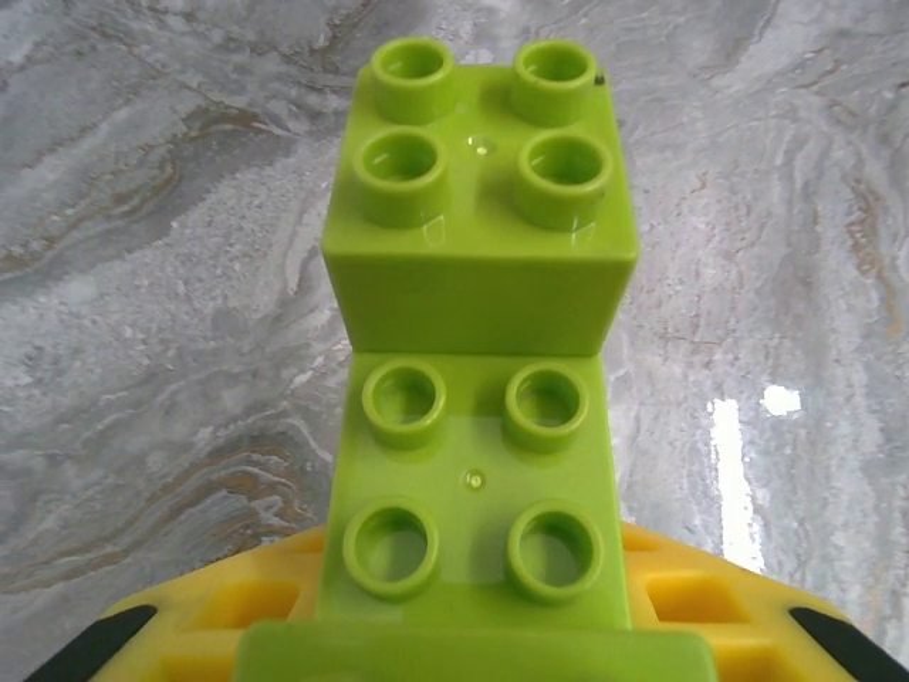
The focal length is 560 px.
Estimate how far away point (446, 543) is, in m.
0.056
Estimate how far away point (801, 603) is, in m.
0.063
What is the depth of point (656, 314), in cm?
20.0
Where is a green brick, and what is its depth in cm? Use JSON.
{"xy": [480, 235], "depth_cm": 5.6}
